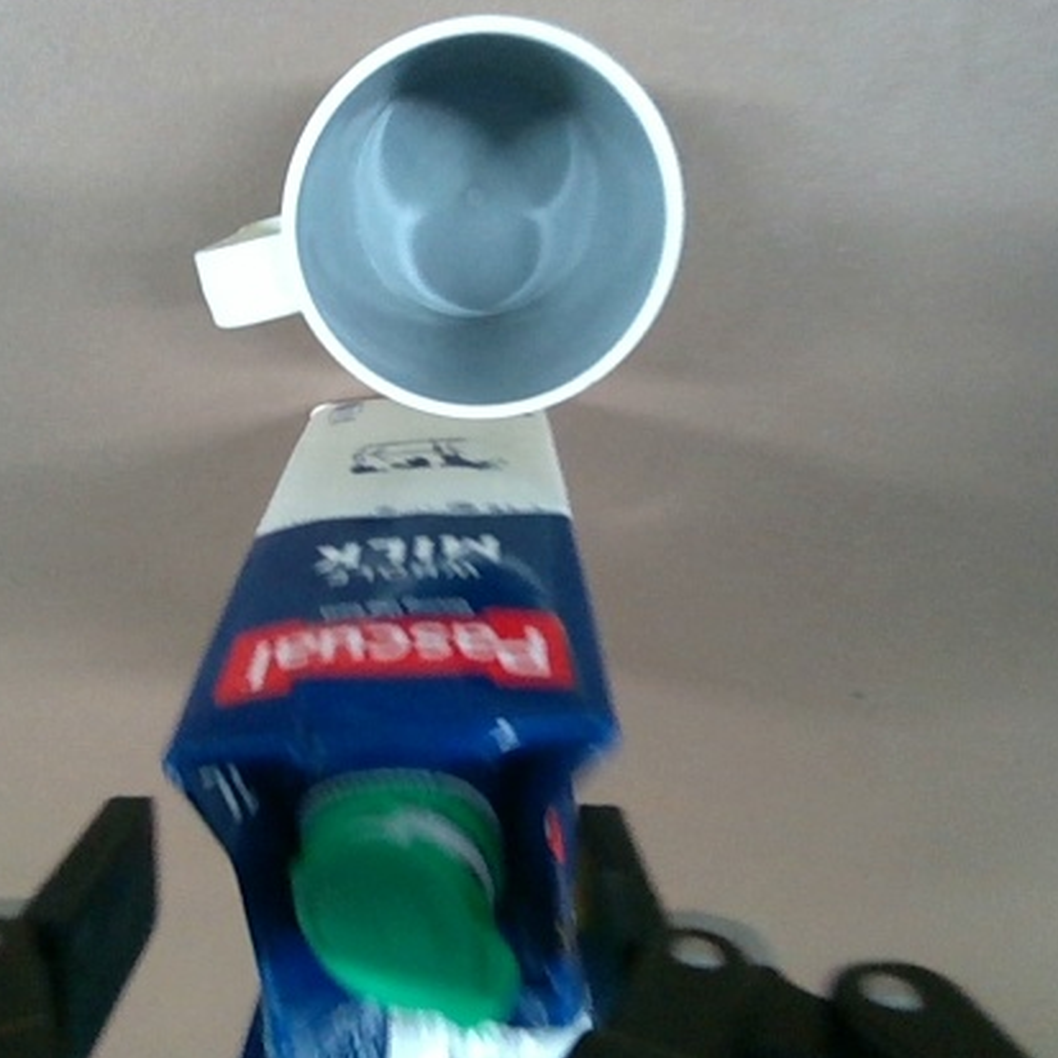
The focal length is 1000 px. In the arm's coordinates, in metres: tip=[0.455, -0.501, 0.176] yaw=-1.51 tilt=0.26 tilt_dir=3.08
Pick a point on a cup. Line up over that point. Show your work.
Cup: at (477, 236)
Going straight down, the gripper lands at: (363, 880)
Error right in the picture: about 0.022 m
Error up in the picture: about 0.089 m
Picture right, in the arm's axes = (cos(yaw), sin(yaw)) = (cos(-1.51), sin(-1.51)) = (0.061, -0.998)
Picture up, in the arm's axes = (-sin(yaw), cos(yaw)) = (0.998, 0.061)
Move = error right * picture right + error up * picture up = 0.022 * (0.061, -0.998) + 0.089 * (0.998, 0.061) = (0.090, -0.017) m
New position = tip + move = (0.455, -0.501) + (0.090, -0.017) = (0.545, -0.518) m
Length of the move = sqrt(0.090^2 + (-0.017)^2) = 0.092 m
Lined up before moving (within 0.02 m)? 0.092 >= 0.02, so no
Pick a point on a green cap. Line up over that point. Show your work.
Green cap: at (398, 872)
Going straight down, the gripper lands at: (363, 880)
Error right in the picture: about 0.007 m
Error up in the picture: about 0.021 m
Picture right, in the arm's axes = (cos(yaw), sin(yaw)) = (cos(-1.51), sin(-1.51)) = (0.061, -0.998)
Picture up, in the arm's axes = (-sin(yaw), cos(yaw)) = (0.998, 0.061)
Move = error right * picture right + error up * picture up = 0.007 * (0.061, -0.998) + 0.021 * (0.998, 0.061) = (0.021, -0.006) m
New position = tip + move = (0.455, -0.501) + (0.021, -0.006) = (0.476, -0.507) m
Length of the move = sqrt(0.021^2 + (-0.006)^2) = 0.022 m
Lined up before moving (within 0.02 m)? 0.022 >= 0.02, so no
